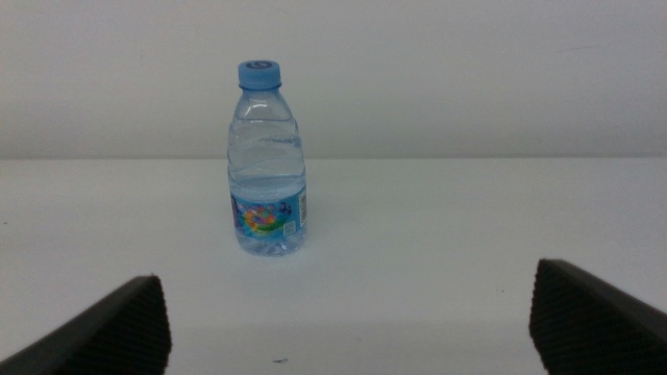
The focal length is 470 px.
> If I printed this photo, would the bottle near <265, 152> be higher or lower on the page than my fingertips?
higher
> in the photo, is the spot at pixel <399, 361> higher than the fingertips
no
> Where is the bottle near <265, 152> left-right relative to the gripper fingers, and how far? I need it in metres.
left: 0.058
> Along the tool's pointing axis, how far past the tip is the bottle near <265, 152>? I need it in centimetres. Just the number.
24.8
